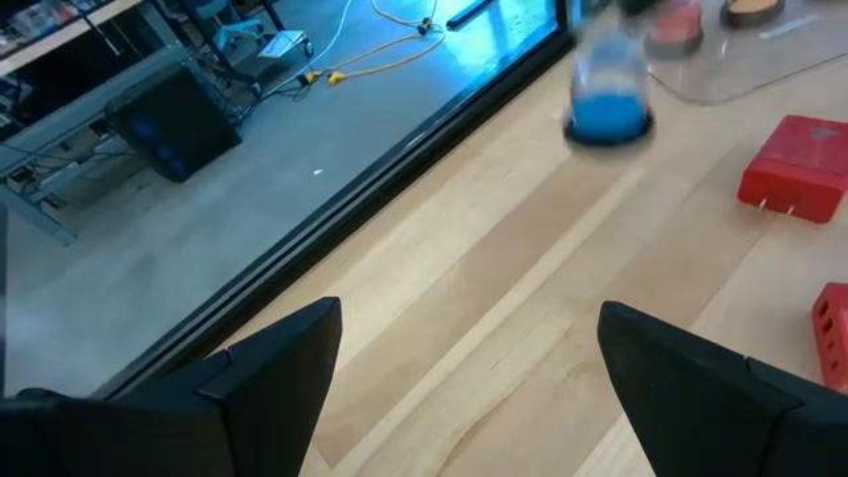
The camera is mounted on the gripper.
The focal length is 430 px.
[INFO] fingertip distance (the red block at pixel <796, 172>): 0.240 metres
